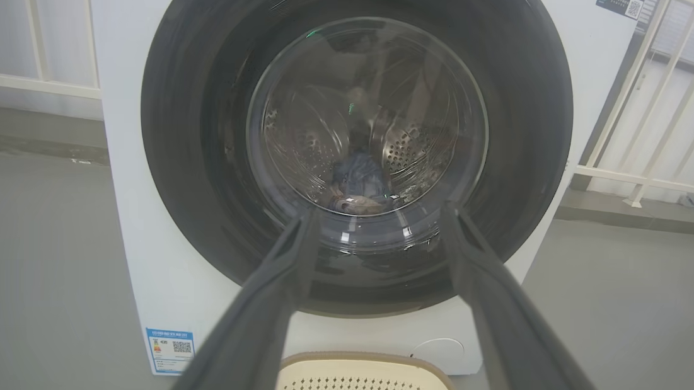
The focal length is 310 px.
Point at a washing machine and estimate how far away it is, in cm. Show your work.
Pixel: (357, 77)
Edge pixels: (110, 155), (579, 155)
Apparent size = 579 - 110 = 469 px
Physical size ≈ 59.0 cm
Distance from the camera = focal length · physical size / apparent size = 310 · 59.0 / 469 = 39.0 cm
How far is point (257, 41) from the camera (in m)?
0.302
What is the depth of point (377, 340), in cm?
52.2
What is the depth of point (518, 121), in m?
0.364
